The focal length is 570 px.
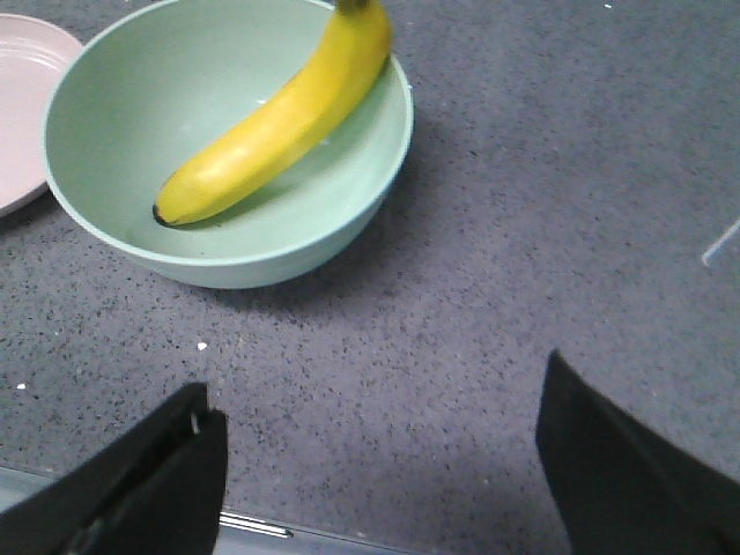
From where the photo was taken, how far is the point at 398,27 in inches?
18.77

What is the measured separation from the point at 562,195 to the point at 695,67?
180 millimetres

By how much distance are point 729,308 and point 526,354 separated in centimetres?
13.7

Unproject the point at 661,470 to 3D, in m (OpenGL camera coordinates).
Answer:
(0.040, -0.028, -0.077)

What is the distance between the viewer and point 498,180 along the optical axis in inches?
16.00

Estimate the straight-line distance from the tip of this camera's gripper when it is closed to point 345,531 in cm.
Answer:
21.2

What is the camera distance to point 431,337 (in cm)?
35.0

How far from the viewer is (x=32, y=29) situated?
16.89 inches

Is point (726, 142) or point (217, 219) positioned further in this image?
point (726, 142)

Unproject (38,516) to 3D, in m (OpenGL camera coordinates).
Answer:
(-0.040, -0.031, -0.070)

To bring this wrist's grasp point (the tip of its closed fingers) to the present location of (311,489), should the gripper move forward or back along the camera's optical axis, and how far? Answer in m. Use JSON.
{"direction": "forward", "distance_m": 0.192}

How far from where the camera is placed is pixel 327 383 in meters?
0.335

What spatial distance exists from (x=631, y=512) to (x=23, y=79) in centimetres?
48.6

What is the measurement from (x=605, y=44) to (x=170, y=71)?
344mm

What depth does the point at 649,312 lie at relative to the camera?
0.362 m

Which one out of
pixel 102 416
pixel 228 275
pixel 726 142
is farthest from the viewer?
pixel 726 142

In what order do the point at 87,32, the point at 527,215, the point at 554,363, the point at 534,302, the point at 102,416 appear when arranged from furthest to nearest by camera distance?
the point at 87,32
the point at 527,215
the point at 534,302
the point at 102,416
the point at 554,363

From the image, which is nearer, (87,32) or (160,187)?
(160,187)

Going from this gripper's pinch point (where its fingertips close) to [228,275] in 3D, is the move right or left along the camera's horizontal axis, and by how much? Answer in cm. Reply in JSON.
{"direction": "left", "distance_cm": 7.0}

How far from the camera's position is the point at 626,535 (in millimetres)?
81

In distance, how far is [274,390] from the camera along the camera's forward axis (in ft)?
1.090

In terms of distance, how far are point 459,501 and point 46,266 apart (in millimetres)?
288

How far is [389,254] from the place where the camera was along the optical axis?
376 mm

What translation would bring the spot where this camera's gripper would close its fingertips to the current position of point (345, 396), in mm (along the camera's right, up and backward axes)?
(-15, -45, -215)

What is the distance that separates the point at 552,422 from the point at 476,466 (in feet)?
0.742

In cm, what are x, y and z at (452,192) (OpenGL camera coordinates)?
(6.1, 5.0, -40.1)

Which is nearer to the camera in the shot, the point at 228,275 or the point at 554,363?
the point at 554,363
